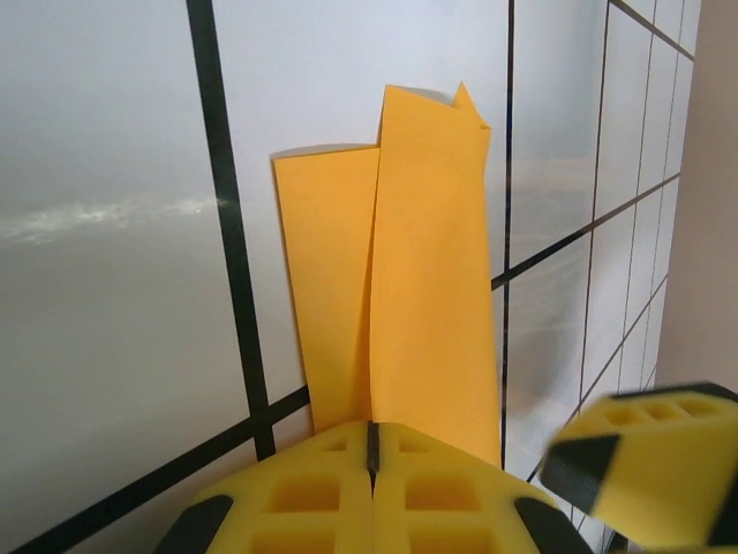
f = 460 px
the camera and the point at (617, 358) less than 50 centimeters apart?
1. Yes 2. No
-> 1
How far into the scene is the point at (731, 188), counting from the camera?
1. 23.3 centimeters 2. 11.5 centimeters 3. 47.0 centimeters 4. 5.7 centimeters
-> 3
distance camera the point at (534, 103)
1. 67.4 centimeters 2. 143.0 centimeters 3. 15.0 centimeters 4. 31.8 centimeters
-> 3
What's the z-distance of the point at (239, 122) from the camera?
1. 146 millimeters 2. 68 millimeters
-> 2
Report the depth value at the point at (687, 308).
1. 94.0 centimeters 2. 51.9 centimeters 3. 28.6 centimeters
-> 2
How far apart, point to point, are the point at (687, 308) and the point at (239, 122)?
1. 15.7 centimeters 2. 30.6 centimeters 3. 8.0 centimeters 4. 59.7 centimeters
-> 4
